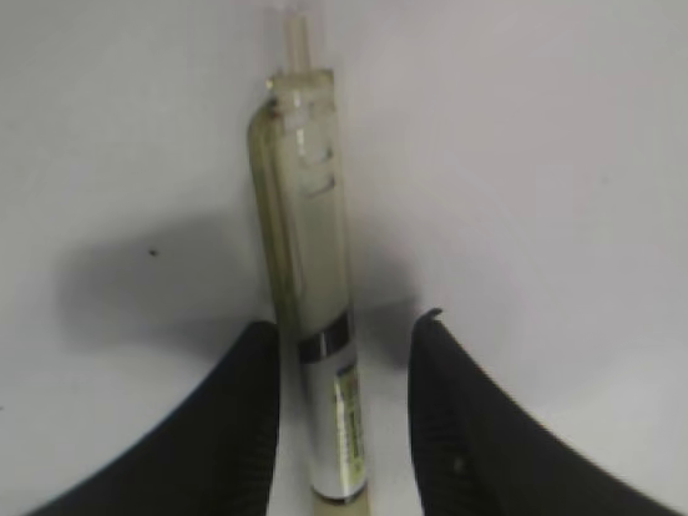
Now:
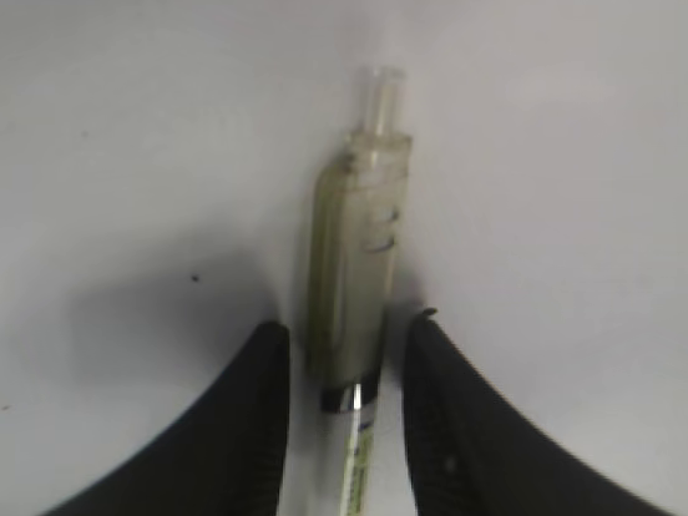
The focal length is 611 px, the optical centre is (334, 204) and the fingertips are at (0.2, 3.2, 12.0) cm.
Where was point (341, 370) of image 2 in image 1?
[309, 317]
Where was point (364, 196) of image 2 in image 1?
[295, 139]
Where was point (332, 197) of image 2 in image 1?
[264, 145]
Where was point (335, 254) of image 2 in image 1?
[281, 204]
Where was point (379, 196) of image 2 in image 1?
[309, 136]
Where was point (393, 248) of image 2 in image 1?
[335, 190]
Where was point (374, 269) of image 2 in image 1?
[321, 214]
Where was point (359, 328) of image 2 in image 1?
[319, 274]
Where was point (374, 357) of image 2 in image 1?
[342, 305]
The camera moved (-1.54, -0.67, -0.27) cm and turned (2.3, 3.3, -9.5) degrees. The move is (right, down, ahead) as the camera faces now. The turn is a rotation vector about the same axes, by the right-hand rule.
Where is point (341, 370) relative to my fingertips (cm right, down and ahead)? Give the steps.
Match in image 1: (309, 317)
Lens distortion: small
Corrected for the turn = (309, 317) rotated by (-2.3, -3.3, 9.5) degrees = (253, 334)
Disparity in x = 253 - 341 = -88 px
Pixels from centre = 253 - 334 = -81 px
Depth = (focal length * move right - pixels from centre * move ahead) / disparity = (611 * (-1.54) - (-81) * (-0.27)) / (-88) = (-940.94 - 21.87) / (-88) = -962.81 / (-88) = 10.9 cm
Right of the camera = (x - centre x) * depth / focal length = (341 - 334) * 10.9 / 611 = 0.1 cm
Down from the camera = (y - centre y) * depth / focal length = (370 - 204) * 10.9 / 611 = 3.0 cm
Offset = (right, down, depth) - fingertips = (0.1, 3.0, 10.9) - (0.2, 3.2, 12.0) = (-0.1, -0.2, -1.1) cm
Is that point where the fingertips would close? yes
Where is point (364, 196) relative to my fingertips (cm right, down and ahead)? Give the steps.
Match in image 1: (295, 139)
Lens distortion: small
Corrected for the turn = (295, 139) rotated by (-2.3, -3.3, 9.5) degrees = (269, 155)
Disparity in x = 269 - 364 = -95 px
Pixels from centre = 269 - 334 = -65 px
Depth = (focal length * move right - pixels from centre * move ahead) / disparity = (611 * (-1.54) - (-65) * (-0.27)) / (-95) = (-940.94 - 17.55) / (-95) = -958.49 / (-95) = 10.1 cm
Right of the camera = (x - centre x) * depth / focal length = (364 - 334) * 10.1 / 611 = 0.5 cm
Down from the camera = (y - centre y) * depth / focal length = (196 - 204) * 10.1 / 611 = -0.1 cm
Offset = (right, down, depth) - fingertips = (0.5, -0.1, 10.1) - (0.2, 3.2, 12.0) = (0.3, -3.3, -1.9) cm
Is that point where the fingertips would close? no
